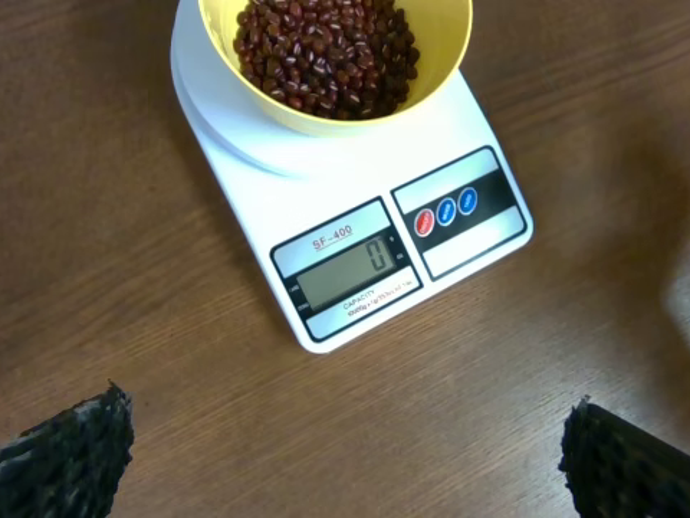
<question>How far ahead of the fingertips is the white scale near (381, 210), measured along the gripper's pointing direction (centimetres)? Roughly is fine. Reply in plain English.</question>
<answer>Projected onto the approach axis, the distance from the fingertips to the white scale near (381, 210) comes to 17 cm.</answer>
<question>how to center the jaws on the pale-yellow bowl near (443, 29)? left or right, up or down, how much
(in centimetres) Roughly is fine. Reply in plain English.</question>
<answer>To center the pale-yellow bowl near (443, 29) on the tool axis, the gripper moves 4 cm to the right and 7 cm up.</answer>
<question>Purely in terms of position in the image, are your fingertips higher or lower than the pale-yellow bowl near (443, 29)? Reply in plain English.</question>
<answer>The fingertips are lower in the image.</answer>
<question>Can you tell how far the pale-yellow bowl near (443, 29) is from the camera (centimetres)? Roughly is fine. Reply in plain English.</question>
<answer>In camera coordinates, the pale-yellow bowl near (443, 29) has a depth of 23 cm.</answer>
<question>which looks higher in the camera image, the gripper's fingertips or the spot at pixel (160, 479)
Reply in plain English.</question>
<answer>The gripper's fingertips are higher in the camera image.</answer>
